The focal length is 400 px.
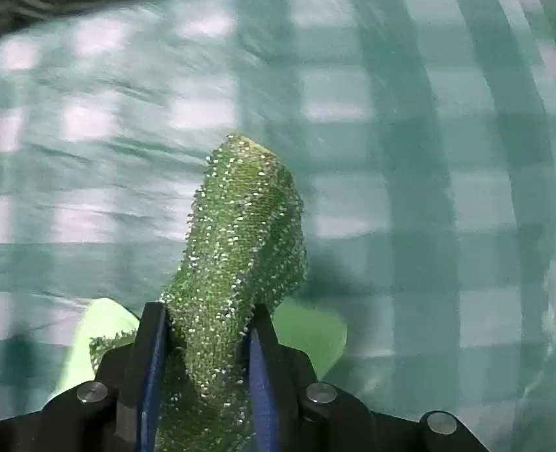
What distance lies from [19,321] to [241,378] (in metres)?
0.161

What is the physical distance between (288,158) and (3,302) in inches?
7.26

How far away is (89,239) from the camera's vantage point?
20.0cm

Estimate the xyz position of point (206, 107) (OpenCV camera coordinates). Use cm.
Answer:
(-3.7, -6.3, 20.7)

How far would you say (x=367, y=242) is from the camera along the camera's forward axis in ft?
0.623

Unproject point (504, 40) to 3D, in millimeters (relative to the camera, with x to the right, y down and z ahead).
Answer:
(144, -109, 201)

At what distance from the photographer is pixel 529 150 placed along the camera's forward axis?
190mm

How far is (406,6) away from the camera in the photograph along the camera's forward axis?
20.9 centimetres

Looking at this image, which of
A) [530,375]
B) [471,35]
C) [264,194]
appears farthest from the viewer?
[471,35]

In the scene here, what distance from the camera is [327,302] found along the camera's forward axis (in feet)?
0.612

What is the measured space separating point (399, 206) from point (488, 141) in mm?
64

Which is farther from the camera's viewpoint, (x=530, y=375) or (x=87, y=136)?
(x=87, y=136)

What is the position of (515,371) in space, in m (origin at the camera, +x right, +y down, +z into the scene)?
(0.125, 0.073, 0.172)

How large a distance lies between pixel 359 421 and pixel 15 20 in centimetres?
55.1

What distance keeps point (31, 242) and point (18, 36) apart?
160 millimetres

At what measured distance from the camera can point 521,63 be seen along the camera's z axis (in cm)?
19.8

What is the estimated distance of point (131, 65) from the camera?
0.215m

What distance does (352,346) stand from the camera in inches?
7.18

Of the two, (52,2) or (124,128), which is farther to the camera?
(52,2)

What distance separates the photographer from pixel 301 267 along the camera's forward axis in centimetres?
13.9

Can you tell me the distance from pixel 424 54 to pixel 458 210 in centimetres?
8.8

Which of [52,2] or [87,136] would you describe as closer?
[87,136]

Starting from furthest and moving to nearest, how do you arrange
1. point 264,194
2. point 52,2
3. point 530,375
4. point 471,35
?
point 52,2 > point 471,35 > point 530,375 > point 264,194
